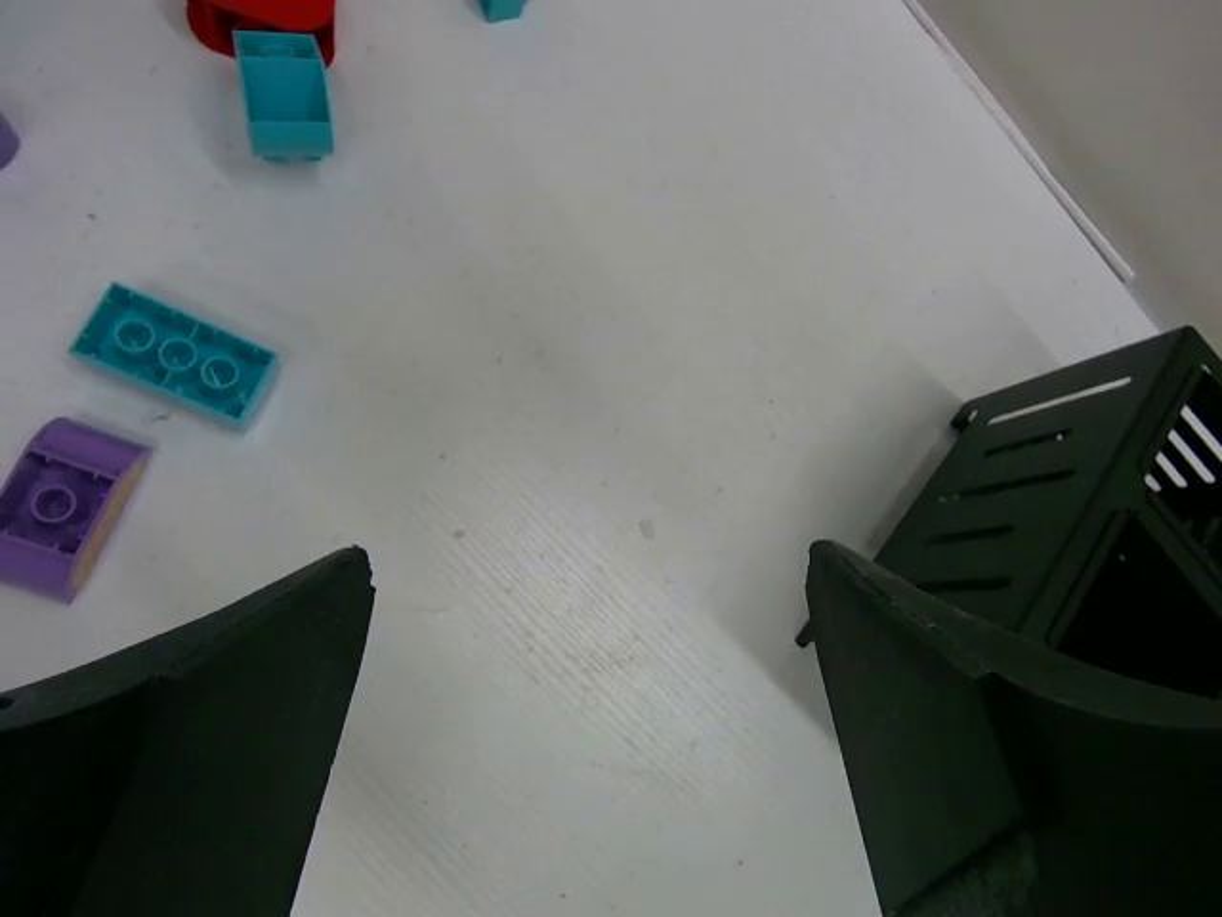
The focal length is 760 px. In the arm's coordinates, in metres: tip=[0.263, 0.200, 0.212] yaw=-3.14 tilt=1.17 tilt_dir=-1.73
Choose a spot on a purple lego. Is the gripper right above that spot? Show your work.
Purple lego: at (69, 486)
Going straight down, the gripper lands at: (447, 620)
Offset right in the picture ~ -0.139 m
Offset up in the picture ~ 0.043 m
Picture right, in the arm's axes = (cos(yaw), sin(yaw)) = (cos(-3.14), sin(-3.14)) = (-1.000, -0.002)
Picture up, in the arm's axes = (-sin(yaw), cos(yaw)) = (0.002, -1.000)
Move = offset right * picture right + offset up * picture up = -0.139 * (-1.000, -0.002) + 0.043 * (0.002, -1.000) = (0.139, -0.043) m
Target = tip + move = (0.263, 0.200) + (0.139, -0.043) = (0.402, 0.157) m
Distance to move = sqrt(0.139**2 + (-0.043)**2) = 0.145 m
Lined up (within 0.02 m)? 0.145 >= 0.02, so no
